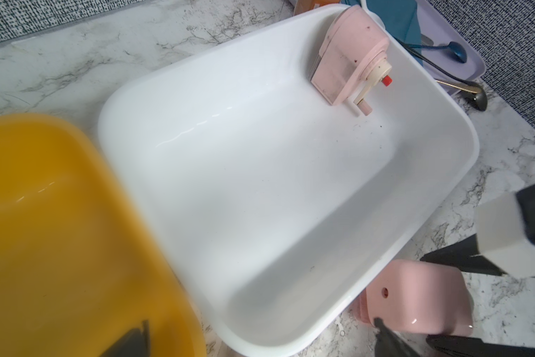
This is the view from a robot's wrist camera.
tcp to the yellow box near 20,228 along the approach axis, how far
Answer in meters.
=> approx. 0.118 m
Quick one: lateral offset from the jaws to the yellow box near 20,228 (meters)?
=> 0.210 m to the left
